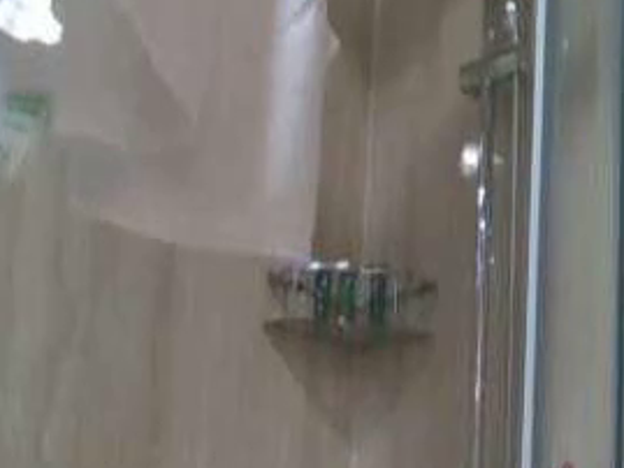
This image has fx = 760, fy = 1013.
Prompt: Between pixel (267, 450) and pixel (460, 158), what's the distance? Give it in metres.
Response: 0.5 m

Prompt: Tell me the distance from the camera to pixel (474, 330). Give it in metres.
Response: 1.2 m

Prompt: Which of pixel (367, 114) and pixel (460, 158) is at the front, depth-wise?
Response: pixel (460, 158)

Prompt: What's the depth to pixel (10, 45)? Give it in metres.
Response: 0.5 m

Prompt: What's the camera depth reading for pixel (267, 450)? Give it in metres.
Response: 1.3 m

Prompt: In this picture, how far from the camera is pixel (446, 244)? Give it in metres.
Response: 1.3 m

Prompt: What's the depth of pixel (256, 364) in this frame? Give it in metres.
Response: 1.4 m

